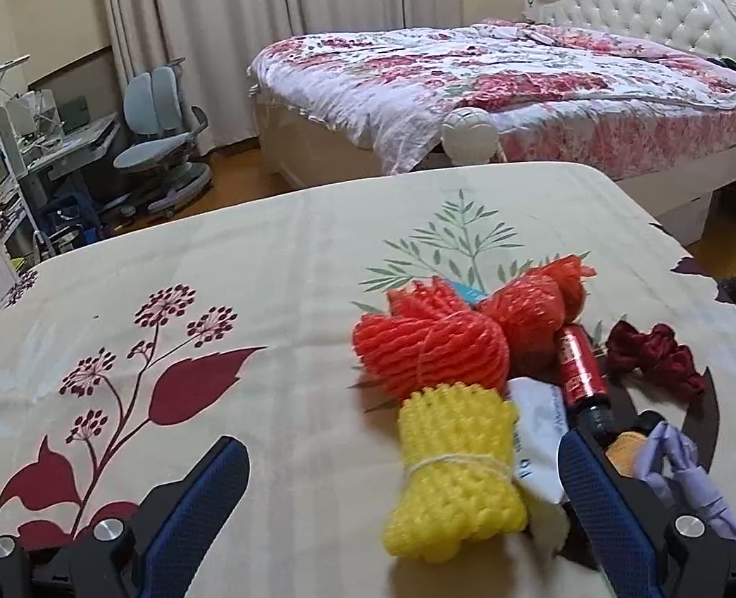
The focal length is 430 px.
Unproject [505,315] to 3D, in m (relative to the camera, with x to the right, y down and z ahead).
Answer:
(0.069, 0.008, 0.211)

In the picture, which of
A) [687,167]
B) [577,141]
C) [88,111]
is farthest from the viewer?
[88,111]

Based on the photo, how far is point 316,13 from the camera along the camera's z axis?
97.14 inches

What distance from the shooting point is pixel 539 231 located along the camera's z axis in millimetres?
343

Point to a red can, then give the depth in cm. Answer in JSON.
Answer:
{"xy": [582, 374], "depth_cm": 19.7}

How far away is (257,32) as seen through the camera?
2.39m

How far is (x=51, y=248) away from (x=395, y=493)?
1702 mm

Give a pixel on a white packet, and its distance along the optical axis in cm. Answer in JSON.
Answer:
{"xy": [537, 425], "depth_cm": 17.4}

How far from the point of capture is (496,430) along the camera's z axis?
0.16 metres

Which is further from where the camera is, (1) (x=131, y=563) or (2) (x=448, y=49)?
(2) (x=448, y=49)

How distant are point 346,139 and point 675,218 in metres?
1.13

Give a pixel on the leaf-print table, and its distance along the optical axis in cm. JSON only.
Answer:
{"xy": [270, 299], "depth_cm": 31.8}

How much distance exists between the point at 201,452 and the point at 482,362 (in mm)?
158

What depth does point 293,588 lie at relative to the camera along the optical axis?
15.4 centimetres

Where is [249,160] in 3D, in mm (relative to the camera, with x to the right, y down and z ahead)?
(-772, -899, 2631)

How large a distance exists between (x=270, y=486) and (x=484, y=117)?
61.5 cm

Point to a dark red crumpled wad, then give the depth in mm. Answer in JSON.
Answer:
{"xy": [653, 356], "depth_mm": 197}

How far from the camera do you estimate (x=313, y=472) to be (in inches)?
7.88

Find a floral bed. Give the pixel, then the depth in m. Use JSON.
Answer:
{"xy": [502, 95], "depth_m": 0.719}

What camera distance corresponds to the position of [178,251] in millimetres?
409

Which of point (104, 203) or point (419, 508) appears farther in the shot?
point (104, 203)

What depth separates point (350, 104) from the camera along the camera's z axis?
35.78 inches

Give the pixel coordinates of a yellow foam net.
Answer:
(456,475)
